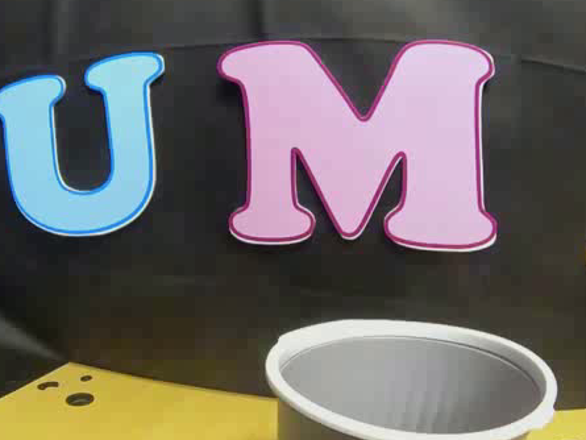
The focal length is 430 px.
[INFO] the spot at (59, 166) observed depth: 0.639 m
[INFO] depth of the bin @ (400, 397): 0.378 m
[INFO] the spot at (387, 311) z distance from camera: 0.580 m
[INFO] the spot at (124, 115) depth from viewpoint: 0.599 m
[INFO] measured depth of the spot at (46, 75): 0.619 m
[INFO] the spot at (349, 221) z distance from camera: 0.567 m
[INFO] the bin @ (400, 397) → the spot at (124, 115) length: 0.576 m
